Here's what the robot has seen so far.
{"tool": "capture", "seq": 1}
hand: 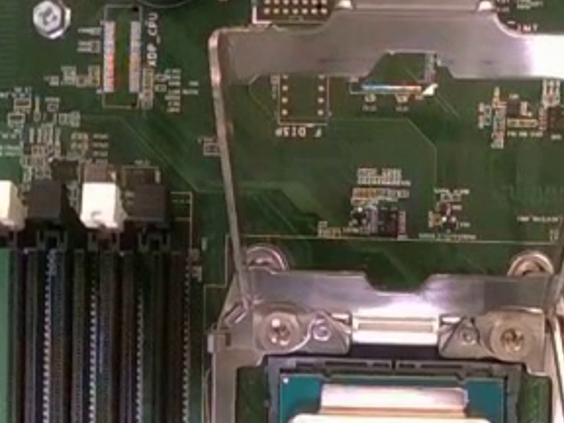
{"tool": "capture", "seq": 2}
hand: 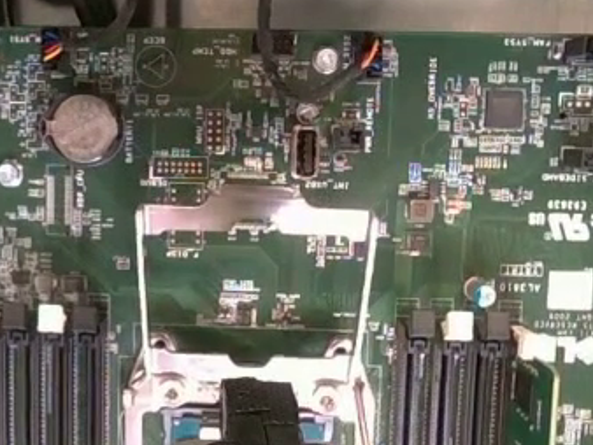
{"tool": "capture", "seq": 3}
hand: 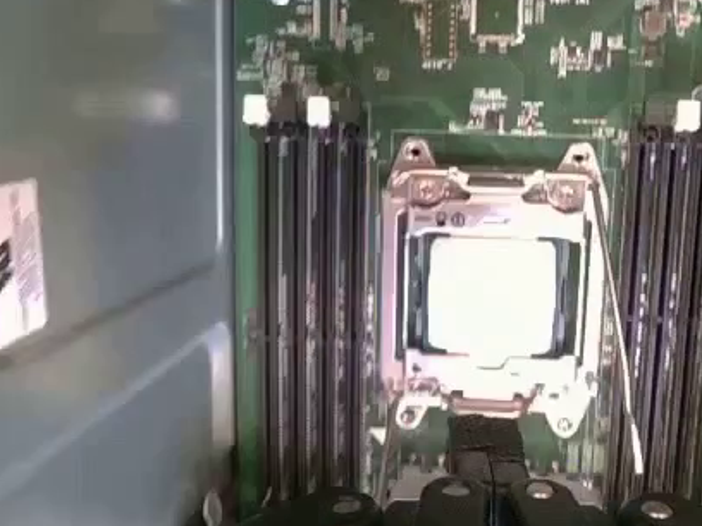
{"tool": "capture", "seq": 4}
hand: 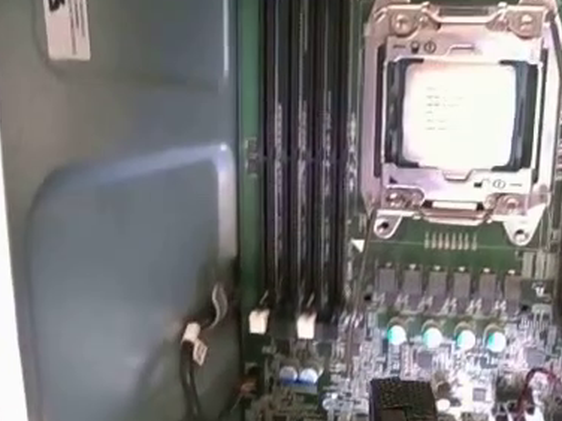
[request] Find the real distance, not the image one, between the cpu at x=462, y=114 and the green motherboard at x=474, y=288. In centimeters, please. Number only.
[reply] 7.2
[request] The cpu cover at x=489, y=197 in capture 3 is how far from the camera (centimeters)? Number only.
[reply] 22.2
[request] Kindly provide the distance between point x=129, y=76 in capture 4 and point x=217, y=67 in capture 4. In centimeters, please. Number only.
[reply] 6.6
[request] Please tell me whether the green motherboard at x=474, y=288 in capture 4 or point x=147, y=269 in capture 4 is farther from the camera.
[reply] green motherboard at x=474, y=288 in capture 4
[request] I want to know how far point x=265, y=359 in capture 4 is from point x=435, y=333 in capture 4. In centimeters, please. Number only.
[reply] 7.9
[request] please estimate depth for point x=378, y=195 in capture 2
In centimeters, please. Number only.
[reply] 21.1
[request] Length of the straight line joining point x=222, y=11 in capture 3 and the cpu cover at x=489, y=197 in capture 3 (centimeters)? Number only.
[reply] 10.7
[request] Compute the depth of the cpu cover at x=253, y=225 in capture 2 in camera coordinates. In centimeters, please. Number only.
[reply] 19.9
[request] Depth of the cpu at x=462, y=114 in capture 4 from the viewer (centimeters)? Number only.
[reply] 22.3
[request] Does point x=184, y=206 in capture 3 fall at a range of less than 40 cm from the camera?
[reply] Yes.
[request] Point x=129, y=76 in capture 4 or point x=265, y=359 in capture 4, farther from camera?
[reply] point x=265, y=359 in capture 4
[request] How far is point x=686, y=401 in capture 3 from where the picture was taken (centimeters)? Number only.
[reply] 22.5
